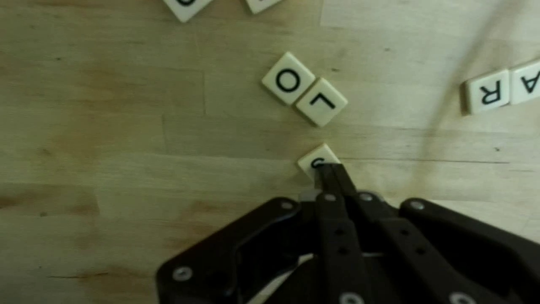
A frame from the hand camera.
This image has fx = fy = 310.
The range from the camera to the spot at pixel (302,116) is 0.16 m.
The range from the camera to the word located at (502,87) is 0.15 m.
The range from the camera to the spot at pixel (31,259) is 0.20 m.
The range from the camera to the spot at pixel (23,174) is 0.17 m.
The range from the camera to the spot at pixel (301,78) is 0.14 m.
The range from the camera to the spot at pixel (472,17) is 0.14 m.
